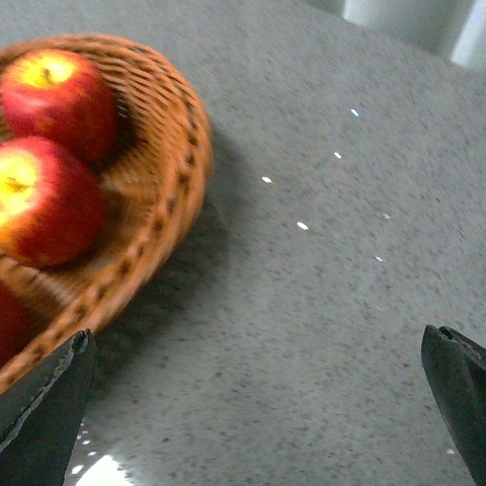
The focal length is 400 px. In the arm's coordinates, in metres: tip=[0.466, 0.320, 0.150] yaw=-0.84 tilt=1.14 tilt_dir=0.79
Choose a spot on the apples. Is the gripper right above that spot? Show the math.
Apples: at (32, 197)
Going straight down, the gripper lands at: (259, 433)
Error right in the image ≈ -0.112 m
Error up in the image ≈ 0.103 m
Image right, in the arm's axes = (cos(yaw), sin(yaw)) = (cos(-0.84), sin(-0.84)) = (0.667, -0.745)
Image up, in the arm's axes = (-sin(yaw), cos(yaw)) = (0.745, 0.667)
Move = error right × image right + error up × image up = -0.112 × (0.667, -0.745) + 0.103 × (0.745, 0.667) = (0.002, 0.152) m
New position = tip + move = (0.466, 0.320) + (0.002, 0.152) = (0.468, 0.472) m
Distance to move = √(0.002² + 0.152²) = 0.152 m
Lined up (within 0.02 m)? 0.152 ≥ 0.02, so no
